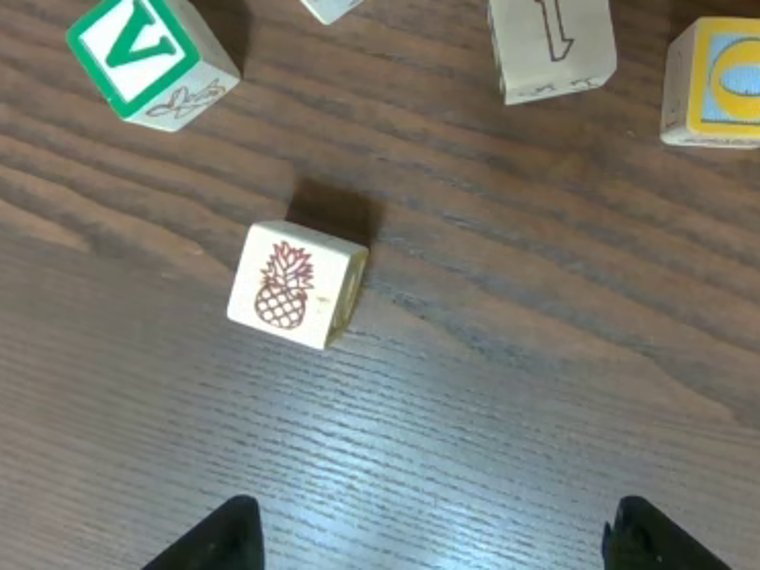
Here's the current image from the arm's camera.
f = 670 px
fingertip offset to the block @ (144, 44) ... left: 7.8 centimeters / up: 5.5 centimeters / forward: 12.5 centimeters
